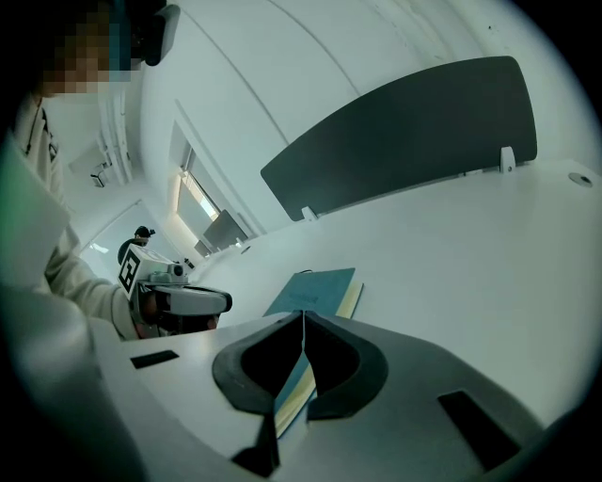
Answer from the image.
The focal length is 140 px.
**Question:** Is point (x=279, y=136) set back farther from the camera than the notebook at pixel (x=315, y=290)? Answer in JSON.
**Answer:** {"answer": true}

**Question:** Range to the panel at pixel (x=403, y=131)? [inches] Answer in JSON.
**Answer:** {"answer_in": 9.0}

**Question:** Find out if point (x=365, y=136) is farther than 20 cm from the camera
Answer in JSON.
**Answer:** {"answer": true}

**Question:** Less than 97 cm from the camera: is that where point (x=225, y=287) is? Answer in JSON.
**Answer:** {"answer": true}

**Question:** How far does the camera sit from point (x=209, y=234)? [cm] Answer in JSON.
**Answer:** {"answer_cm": 119.8}

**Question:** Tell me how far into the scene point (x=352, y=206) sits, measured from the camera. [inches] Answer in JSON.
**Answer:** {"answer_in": 17.3}

